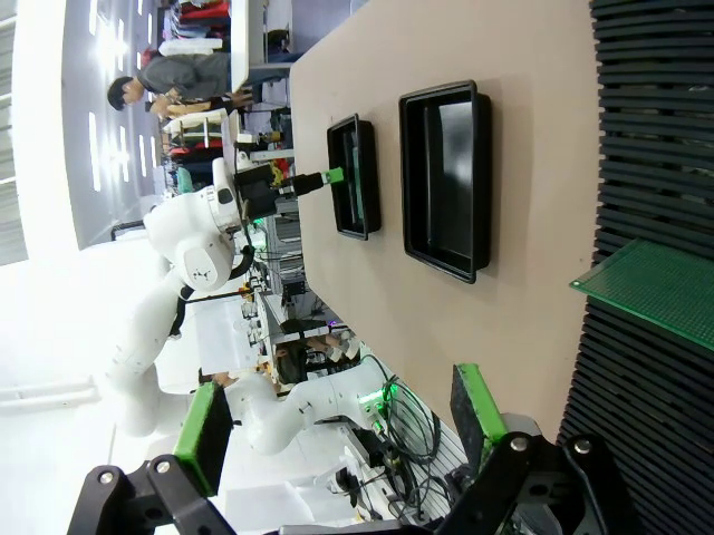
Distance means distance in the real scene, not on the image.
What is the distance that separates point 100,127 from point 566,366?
5.74 meters

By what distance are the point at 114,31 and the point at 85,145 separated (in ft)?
7.57

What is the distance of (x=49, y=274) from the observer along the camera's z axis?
132.03 inches

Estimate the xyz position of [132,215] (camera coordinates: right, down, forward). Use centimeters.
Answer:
(-364.8, -97.1, 578.2)

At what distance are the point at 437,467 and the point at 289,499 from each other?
680mm

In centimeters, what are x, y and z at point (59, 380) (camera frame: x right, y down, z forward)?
(-334.5, 117.6, 355.2)

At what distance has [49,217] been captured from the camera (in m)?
3.24

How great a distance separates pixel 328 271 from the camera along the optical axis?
90.2 centimetres

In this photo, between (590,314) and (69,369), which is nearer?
(590,314)

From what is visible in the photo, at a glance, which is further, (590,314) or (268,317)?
(268,317)

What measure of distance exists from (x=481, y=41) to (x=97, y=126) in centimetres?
547.4

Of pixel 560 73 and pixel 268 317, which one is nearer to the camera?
pixel 560 73

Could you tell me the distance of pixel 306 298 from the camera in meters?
3.26

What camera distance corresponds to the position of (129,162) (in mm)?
5803

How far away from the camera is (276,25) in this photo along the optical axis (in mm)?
3862

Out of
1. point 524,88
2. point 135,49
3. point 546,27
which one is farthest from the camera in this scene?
point 135,49

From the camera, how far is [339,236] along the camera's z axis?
79.1 cm

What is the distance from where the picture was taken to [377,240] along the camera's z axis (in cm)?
63.1

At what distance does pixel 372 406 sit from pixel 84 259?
150.78 inches

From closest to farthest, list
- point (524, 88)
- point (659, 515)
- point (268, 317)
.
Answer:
point (659, 515), point (524, 88), point (268, 317)

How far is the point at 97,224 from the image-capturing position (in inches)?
164.48

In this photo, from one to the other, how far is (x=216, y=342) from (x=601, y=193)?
261.1 cm

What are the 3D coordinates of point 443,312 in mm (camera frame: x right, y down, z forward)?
(104, 45, 486)
